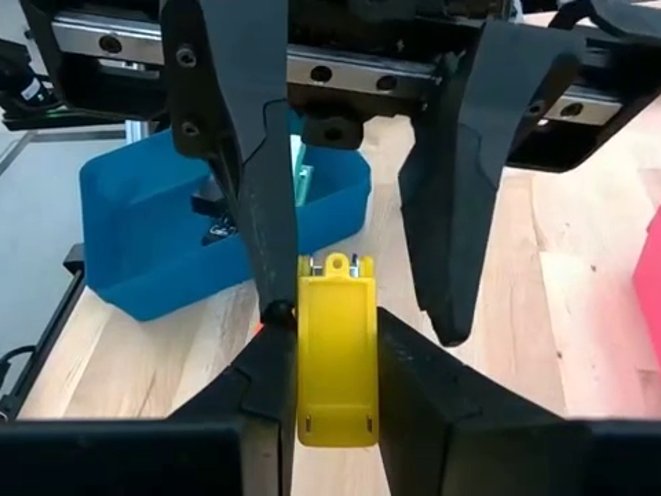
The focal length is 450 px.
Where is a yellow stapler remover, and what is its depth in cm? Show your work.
Position in the image: (336, 360)
Opposite edges: (338, 254), (338, 445)
Size in the image = 445 - 254 = 191 px
Real size: about 3.9 cm
Distance = focal length * real size / size in the image = 450 * 3.9 / 191 = 9.2 cm
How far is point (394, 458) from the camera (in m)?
0.081
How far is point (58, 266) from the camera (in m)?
1.678
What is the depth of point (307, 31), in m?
0.127
